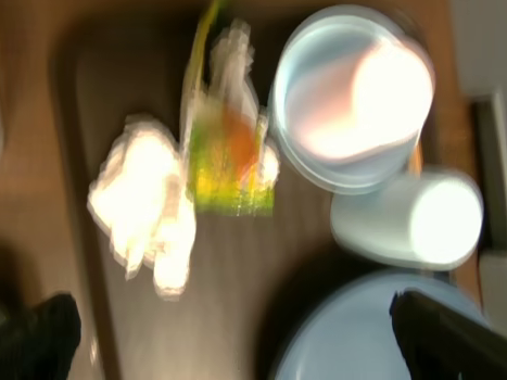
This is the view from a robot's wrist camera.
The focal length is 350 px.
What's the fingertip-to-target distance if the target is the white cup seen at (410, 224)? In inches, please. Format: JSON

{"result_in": 6.4}

